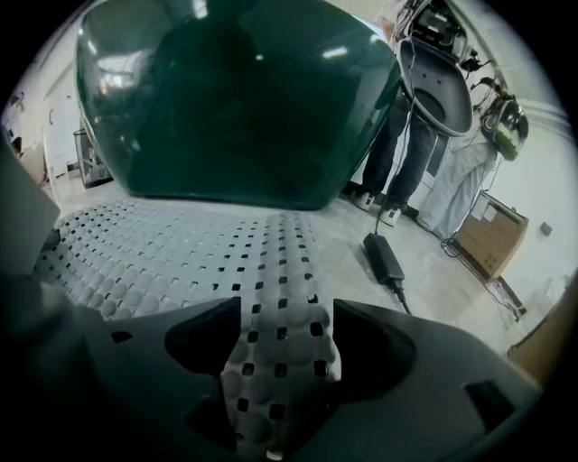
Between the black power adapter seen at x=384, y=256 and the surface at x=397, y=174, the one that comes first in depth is the black power adapter seen at x=384, y=256.
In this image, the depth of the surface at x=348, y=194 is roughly 30.9 inches.
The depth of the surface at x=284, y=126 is 9.0 inches.
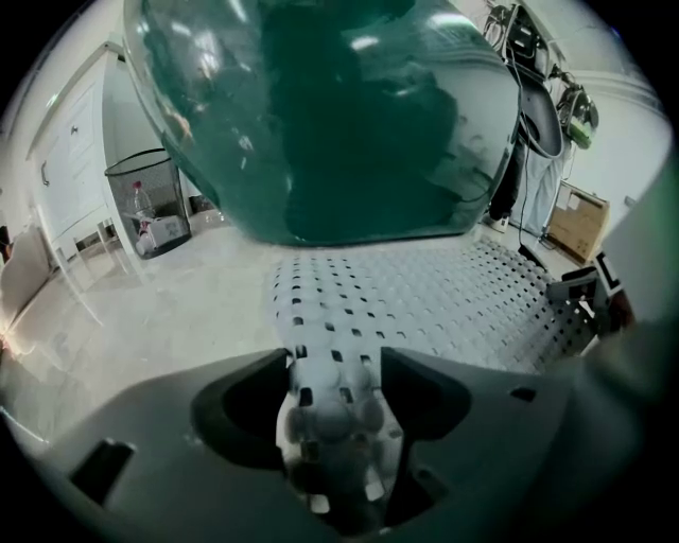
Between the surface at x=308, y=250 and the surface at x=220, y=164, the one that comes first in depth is the surface at x=220, y=164.
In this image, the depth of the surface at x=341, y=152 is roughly 7.2 inches.
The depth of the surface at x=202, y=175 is 7.6 inches.
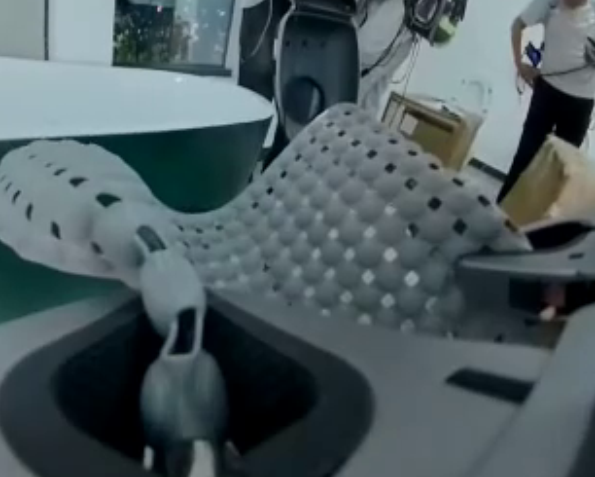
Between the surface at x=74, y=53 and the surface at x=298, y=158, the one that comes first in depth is the surface at x=298, y=158.
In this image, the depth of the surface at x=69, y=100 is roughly 23.0 inches.
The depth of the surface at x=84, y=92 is 24.1 inches.
